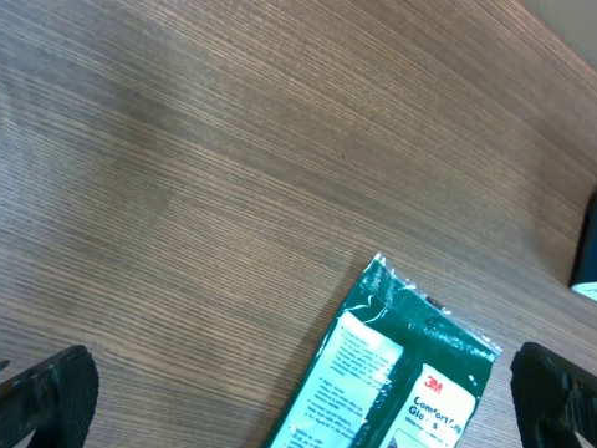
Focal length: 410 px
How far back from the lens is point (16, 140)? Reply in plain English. Estimated at 8.5 inches.
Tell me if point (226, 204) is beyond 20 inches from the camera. no
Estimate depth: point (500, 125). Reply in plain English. Maybe 13.2 inches.
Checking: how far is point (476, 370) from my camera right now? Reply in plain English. The camera is 11.7 inches from point (476, 370).
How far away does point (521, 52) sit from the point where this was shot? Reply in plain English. Somewhere near 13.7 inches.
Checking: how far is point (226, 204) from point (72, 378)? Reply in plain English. About 6.9 inches.
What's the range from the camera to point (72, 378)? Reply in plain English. The camera is 3.3 inches from point (72, 378).
